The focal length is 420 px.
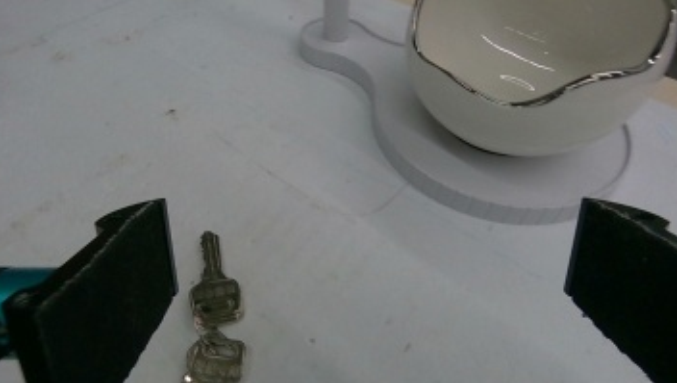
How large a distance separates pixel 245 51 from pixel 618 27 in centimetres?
25.9

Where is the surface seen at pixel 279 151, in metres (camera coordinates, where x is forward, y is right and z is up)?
(0.274, -0.039, 0.026)

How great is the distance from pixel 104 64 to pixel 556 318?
36.2 centimetres

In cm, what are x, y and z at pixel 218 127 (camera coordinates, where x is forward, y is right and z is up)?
(28.7, -8.3, 4.4)

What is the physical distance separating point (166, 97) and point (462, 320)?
25.2 centimetres

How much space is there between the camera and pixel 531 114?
0.665 feet

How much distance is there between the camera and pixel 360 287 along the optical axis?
8.48 inches

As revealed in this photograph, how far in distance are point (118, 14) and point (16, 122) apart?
15.5cm

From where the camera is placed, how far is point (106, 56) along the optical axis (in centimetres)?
33.8

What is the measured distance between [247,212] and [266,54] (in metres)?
0.162

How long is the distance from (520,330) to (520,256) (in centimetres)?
4.3

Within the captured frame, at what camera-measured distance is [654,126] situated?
0.309 meters

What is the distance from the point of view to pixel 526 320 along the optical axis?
20.8cm

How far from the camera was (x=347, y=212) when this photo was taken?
0.245 m

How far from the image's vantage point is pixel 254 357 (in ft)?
0.624

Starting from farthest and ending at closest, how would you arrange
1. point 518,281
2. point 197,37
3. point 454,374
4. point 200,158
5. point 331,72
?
point 197,37
point 331,72
point 200,158
point 518,281
point 454,374

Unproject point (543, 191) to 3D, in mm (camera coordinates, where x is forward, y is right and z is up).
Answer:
(246, 119, 0)

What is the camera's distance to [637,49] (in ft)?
0.714

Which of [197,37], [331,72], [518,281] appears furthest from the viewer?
[197,37]

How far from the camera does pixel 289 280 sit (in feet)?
0.708

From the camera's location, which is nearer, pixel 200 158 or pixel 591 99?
pixel 591 99

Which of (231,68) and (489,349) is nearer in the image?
(489,349)

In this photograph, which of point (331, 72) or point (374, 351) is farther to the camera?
point (331, 72)
